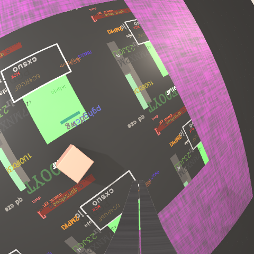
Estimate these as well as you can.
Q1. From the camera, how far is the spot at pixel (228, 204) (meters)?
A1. 0.393 m

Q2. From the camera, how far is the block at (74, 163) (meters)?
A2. 0.201 m

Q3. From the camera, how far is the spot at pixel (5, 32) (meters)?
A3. 0.203 m

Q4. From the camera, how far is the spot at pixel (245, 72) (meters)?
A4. 1.626 m

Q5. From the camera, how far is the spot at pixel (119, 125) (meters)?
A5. 0.276 m

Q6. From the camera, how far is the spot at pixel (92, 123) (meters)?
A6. 0.258 m

